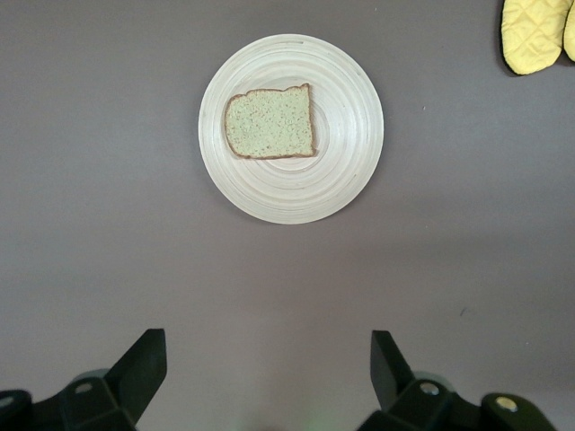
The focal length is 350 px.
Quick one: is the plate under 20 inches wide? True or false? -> True
